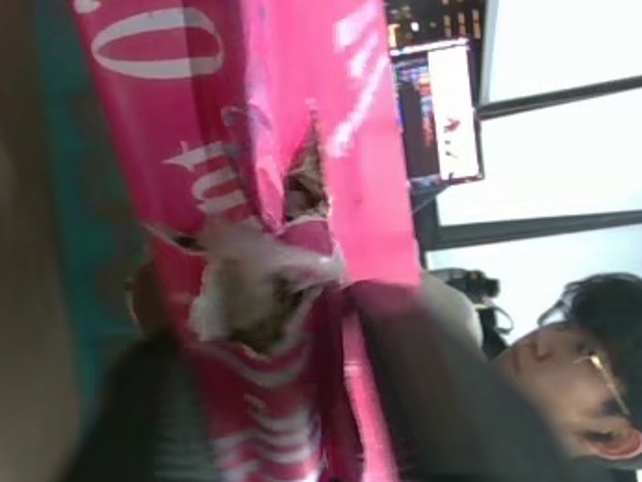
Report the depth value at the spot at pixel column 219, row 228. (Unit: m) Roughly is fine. 0.08 meters
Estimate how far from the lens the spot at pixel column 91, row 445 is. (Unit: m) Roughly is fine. 0.08 meters
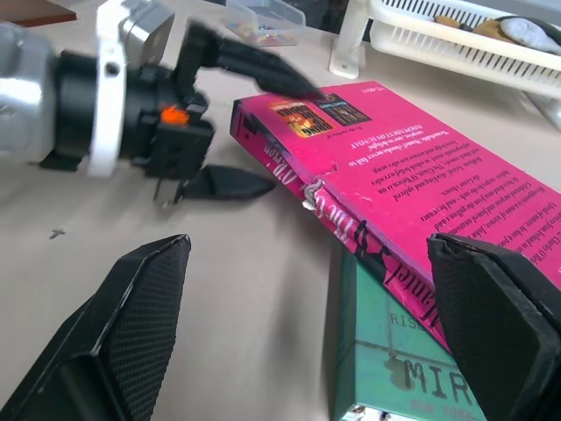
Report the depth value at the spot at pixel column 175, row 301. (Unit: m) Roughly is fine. 0.09 meters
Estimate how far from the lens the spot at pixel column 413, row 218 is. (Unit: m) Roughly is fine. 0.21 meters
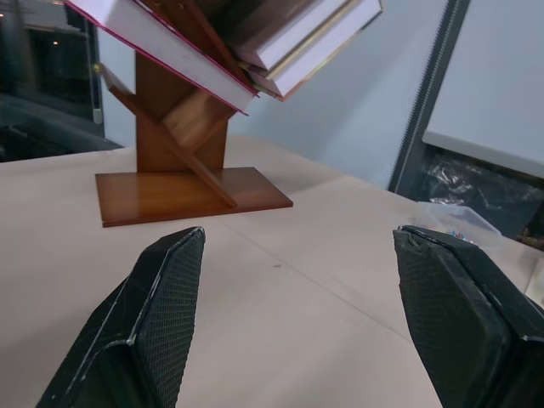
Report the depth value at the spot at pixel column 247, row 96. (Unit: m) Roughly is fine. 0.48 meters
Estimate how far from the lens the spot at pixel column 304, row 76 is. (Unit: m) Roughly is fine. 0.42 meters
